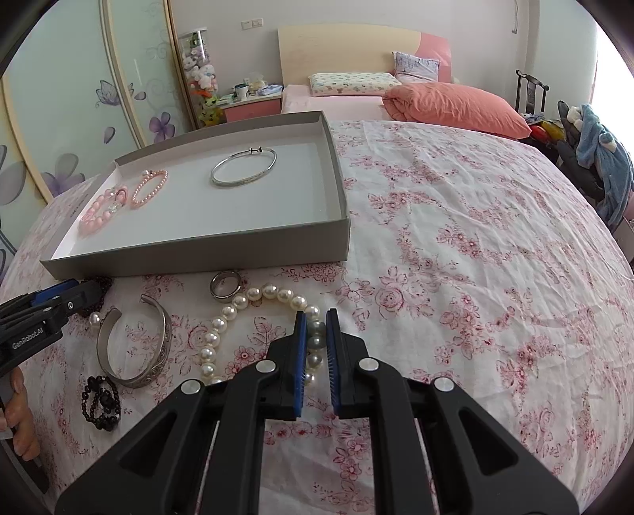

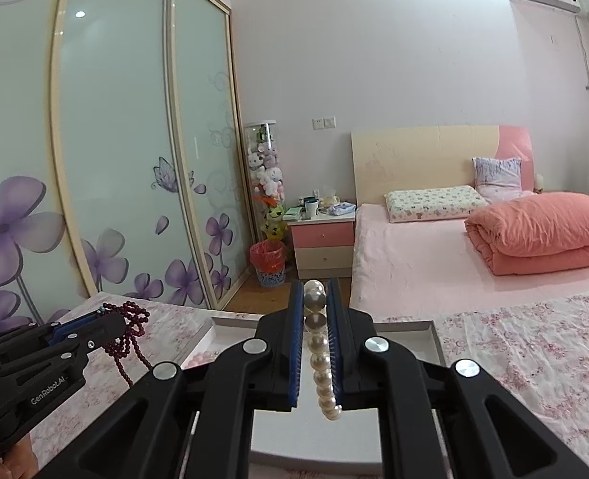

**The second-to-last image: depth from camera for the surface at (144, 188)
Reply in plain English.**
The depth is 24.5 cm.

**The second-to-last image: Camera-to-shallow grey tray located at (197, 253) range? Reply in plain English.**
13.9 cm from the camera.

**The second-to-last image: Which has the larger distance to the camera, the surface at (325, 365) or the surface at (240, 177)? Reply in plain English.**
The surface at (240, 177), I'd say.

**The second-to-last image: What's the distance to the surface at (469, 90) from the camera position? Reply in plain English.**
82.4 cm or so.

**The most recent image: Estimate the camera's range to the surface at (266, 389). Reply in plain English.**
Looks like 6.7 cm.

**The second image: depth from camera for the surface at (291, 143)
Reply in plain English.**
The camera is 224.2 cm from the surface at (291, 143).

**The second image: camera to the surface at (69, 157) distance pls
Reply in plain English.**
I'd estimate 84.4 cm.

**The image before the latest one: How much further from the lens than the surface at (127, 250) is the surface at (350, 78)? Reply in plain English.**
128.3 cm, approximately.

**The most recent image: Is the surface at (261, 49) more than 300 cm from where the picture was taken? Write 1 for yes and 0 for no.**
0

